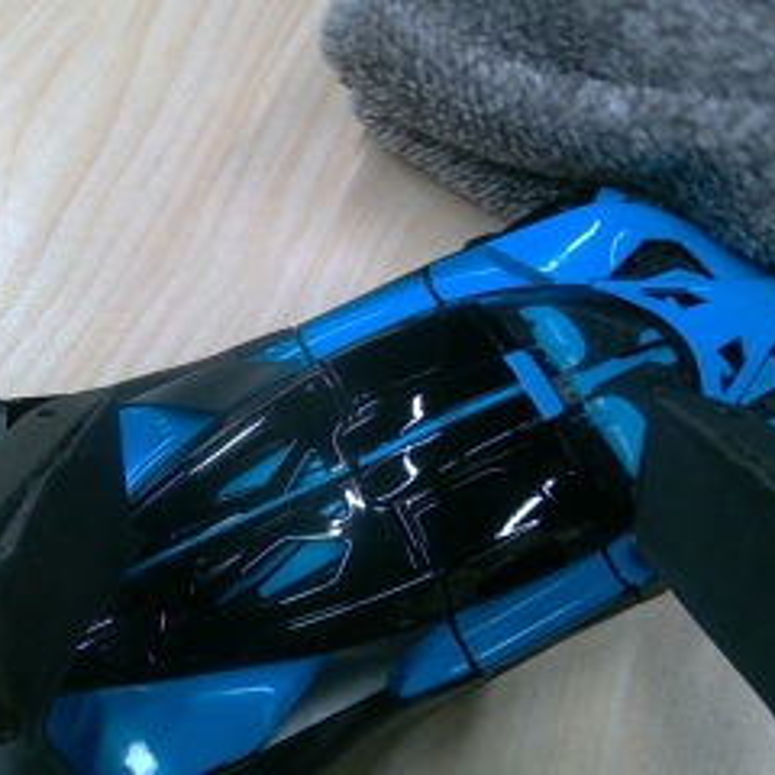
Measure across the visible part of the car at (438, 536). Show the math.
Physical size ≈ 5.6 cm
Edge pixels: (344, 306), (494, 673)
Size in pixels = √((494 − 344)² + (673 − 306)²) = 396 px
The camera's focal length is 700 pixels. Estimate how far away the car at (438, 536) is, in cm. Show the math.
Distance from the camera = focal length × physical size / size in pixels = 700 × 5.6 / 396 = 9.9 cm
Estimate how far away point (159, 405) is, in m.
0.100
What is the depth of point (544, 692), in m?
0.118
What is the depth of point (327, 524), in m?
0.091
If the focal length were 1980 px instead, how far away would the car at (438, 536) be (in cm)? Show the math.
Distance from the camera = focal length × physical size / size in pixels = 1980 × 5.6 / 396 = 28.0 cm
